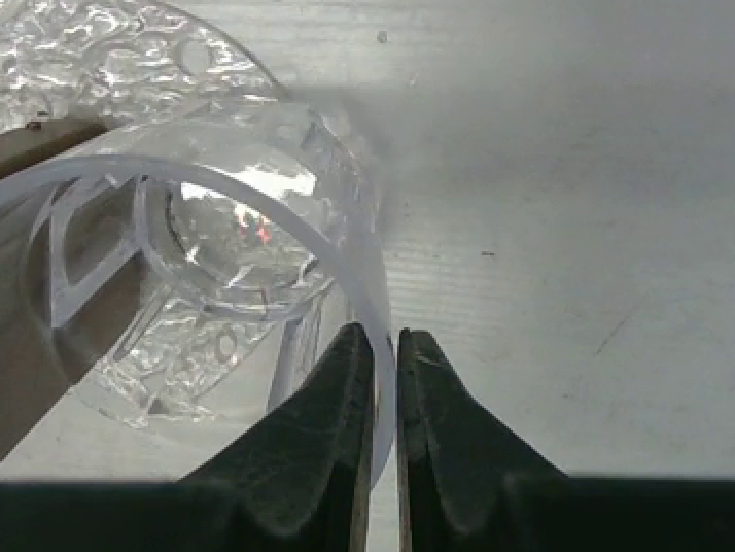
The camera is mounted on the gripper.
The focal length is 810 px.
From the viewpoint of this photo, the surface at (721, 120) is 203 millimetres away.
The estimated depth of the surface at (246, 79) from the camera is 213 millimetres.
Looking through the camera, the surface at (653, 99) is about 203 millimetres away.
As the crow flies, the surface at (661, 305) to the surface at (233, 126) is 126 millimetres.
